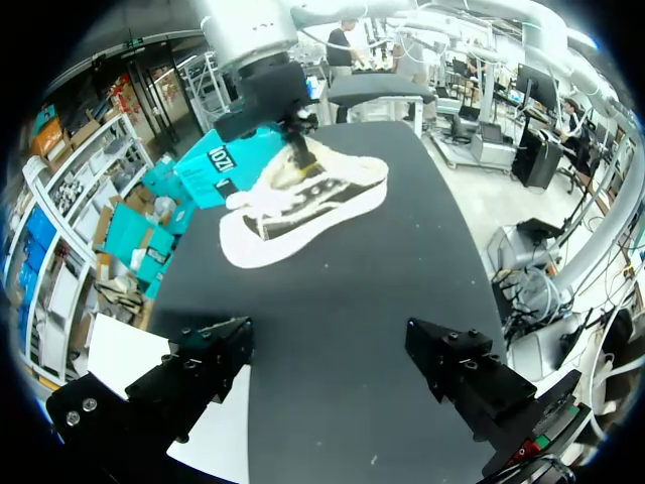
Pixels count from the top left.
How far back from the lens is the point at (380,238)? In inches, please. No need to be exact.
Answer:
15
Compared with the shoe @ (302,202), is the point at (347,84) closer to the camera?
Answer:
No.
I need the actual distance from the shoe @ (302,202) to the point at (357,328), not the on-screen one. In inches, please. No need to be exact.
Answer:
7
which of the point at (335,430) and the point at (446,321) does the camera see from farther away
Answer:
point at (446,321)
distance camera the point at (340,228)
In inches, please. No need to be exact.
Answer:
16
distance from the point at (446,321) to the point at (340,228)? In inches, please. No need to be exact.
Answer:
10
